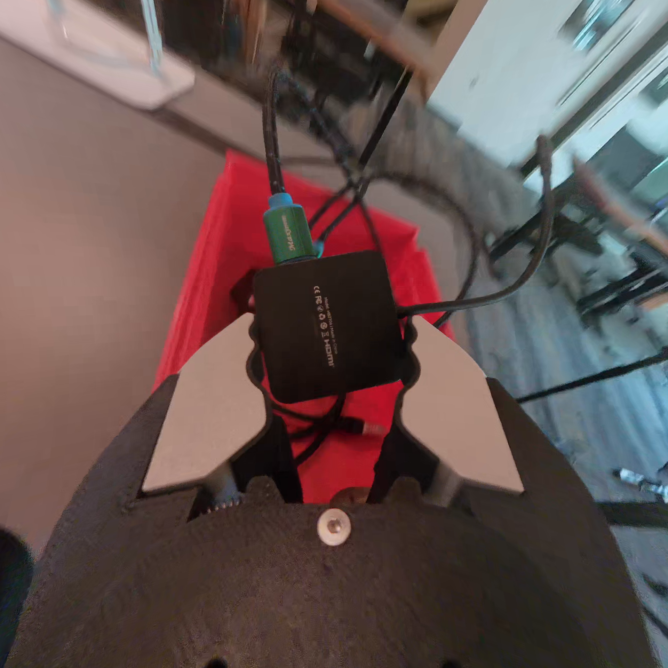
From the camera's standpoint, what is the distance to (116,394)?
21.2 centimetres

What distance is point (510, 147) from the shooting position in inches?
152.90

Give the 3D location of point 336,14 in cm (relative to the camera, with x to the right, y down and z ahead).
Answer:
(1.2, -126.2, 110.5)

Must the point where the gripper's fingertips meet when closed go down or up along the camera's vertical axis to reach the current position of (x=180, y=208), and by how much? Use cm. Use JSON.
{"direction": "up", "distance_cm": 13.5}

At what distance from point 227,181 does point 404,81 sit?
1.79 m

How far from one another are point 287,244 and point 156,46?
1.670ft

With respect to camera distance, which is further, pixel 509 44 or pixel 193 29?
pixel 509 44

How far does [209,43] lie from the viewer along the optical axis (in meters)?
1.64

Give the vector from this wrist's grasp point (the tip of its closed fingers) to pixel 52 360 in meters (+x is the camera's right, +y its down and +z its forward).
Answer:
(-0.206, 0.028, 0.061)

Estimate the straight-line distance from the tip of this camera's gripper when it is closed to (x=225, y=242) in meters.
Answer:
0.22

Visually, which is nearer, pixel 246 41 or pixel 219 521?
pixel 219 521

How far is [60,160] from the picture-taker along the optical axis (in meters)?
0.29

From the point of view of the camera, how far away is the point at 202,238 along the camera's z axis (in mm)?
192

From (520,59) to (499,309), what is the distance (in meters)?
3.36

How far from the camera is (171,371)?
144 millimetres

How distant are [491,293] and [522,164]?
10.967 feet

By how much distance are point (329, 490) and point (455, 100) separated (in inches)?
190.38

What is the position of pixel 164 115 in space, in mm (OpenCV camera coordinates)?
(-235, -302, 388)

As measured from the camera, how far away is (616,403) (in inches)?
79.08

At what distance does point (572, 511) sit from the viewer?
0.06 metres

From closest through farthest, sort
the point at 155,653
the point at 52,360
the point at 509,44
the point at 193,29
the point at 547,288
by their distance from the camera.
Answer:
the point at 155,653, the point at 52,360, the point at 193,29, the point at 547,288, the point at 509,44

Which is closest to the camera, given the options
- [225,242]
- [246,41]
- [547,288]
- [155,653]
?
[155,653]

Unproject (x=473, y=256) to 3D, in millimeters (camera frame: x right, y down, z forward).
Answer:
(267, -147, 535)

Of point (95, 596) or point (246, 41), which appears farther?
point (246, 41)

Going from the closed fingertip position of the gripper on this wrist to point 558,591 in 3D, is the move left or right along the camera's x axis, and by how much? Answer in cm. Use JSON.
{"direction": "right", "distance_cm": 3.6}

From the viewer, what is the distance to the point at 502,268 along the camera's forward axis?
2.29 metres

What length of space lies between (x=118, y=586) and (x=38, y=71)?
1.799 feet
